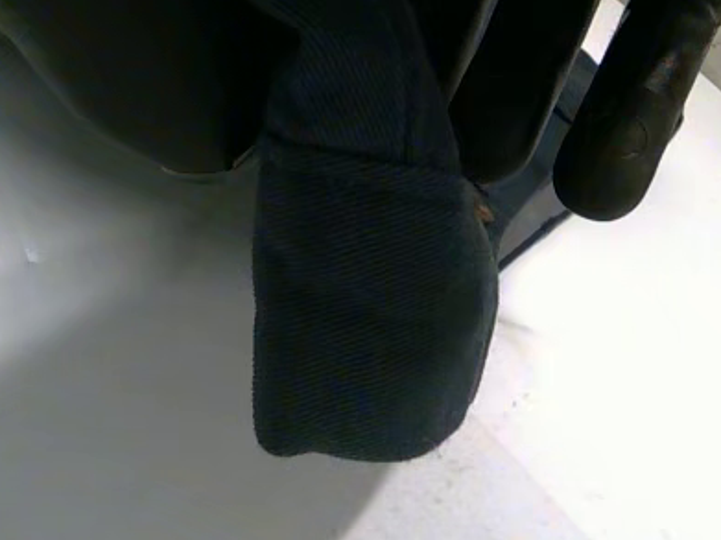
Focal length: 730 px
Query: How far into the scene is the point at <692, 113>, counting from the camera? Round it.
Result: 53cm
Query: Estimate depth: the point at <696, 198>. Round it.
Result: 41cm
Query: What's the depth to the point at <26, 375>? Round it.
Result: 15cm
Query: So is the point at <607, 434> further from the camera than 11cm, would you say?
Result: Yes
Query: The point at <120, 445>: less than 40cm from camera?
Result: Yes
